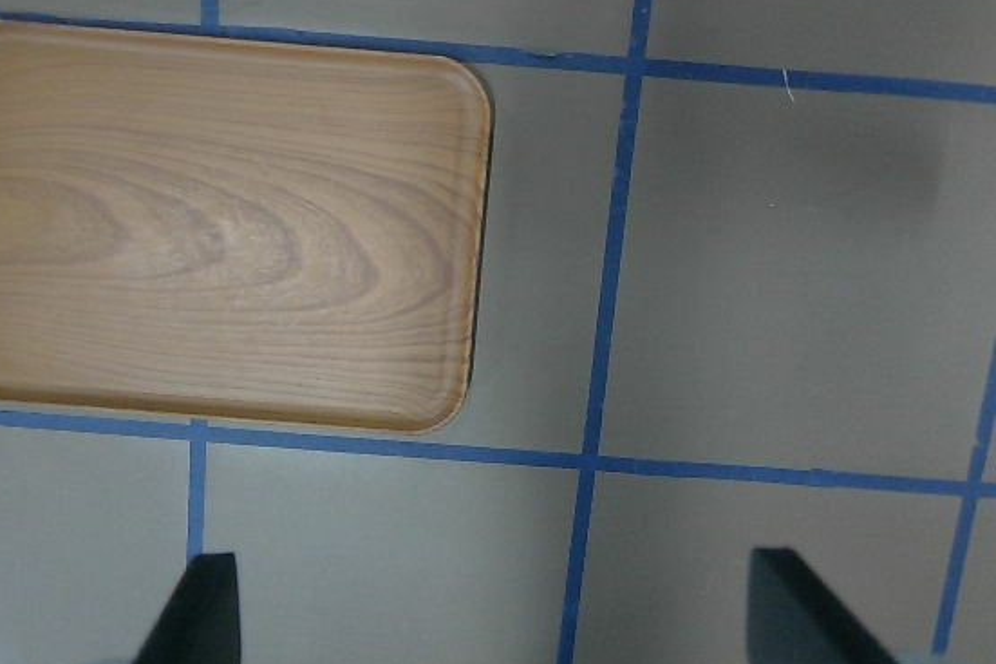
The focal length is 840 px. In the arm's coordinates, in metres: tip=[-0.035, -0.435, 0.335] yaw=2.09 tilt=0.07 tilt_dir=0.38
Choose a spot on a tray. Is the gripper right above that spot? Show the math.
Tray: pixel (203, 227)
Spot straight below the gripper: (448, 268)
Gap right in the image: about -0.144 m
Gap up in the image: about 0.027 m
Image right, in the arm's axes = (cos(yaw), sin(yaw)) = (cos(2.09), sin(2.09)) = (-0.496, 0.868)
Image up, in the arm's axes = (-sin(yaw), cos(yaw)) = (-0.868, -0.496)
Move = gap right * image right + gap up * image up = -0.144 * (-0.496, 0.868) + 0.027 * (-0.868, -0.496) = (0.048, -0.138) m
Target = tip + move = (-0.035, -0.435) + (0.048, -0.138) = (0.013, -0.573) m
Distance to move = sqrt(0.048^2 + (-0.138)^2) = 0.146 m
Lined up (within 0.02 m)? 0.146 >= 0.02, so no
